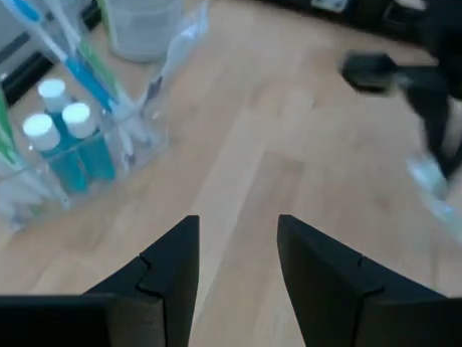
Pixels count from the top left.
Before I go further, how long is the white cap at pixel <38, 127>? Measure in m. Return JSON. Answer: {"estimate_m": 0.030}
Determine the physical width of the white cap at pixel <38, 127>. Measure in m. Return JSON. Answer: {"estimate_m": 0.021}
